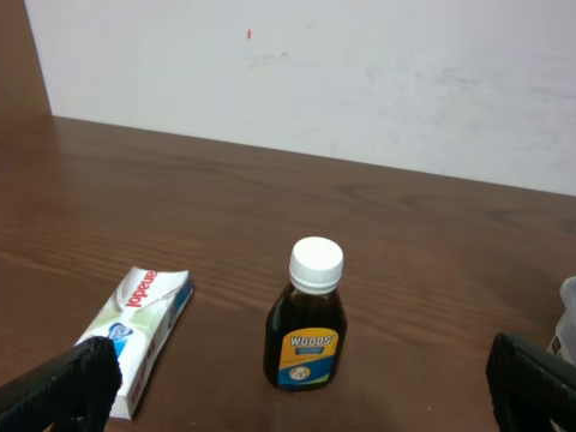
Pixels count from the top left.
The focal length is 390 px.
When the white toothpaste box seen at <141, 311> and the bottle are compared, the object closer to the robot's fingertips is the bottle.
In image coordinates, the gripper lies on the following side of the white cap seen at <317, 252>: left.
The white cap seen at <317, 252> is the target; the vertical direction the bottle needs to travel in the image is up.
